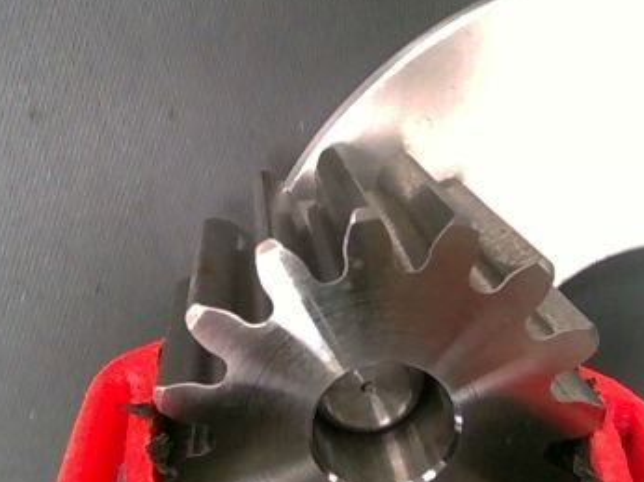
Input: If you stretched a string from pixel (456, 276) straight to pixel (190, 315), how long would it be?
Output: Roughly 3 cm.
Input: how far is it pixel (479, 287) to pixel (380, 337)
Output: Roughly 1 cm.
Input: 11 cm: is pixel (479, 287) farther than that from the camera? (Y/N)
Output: N.
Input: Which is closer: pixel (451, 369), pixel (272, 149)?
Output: Pixel (451, 369).
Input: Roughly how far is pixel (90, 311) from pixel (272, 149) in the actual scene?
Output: Roughly 4 cm.
